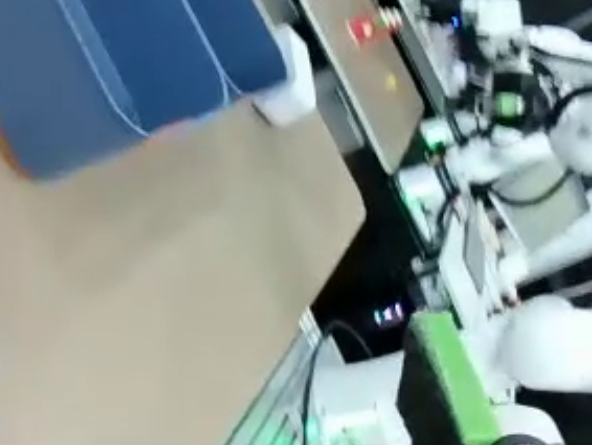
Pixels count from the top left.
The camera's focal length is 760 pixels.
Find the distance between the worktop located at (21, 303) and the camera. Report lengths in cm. 44.1 cm
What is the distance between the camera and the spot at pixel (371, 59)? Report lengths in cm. 233.0 cm
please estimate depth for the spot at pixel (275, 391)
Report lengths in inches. 40.1 in
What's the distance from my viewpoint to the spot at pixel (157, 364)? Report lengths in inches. 21.6 in
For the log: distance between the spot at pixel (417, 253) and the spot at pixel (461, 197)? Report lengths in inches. 18.4 in
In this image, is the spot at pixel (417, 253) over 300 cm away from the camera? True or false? False
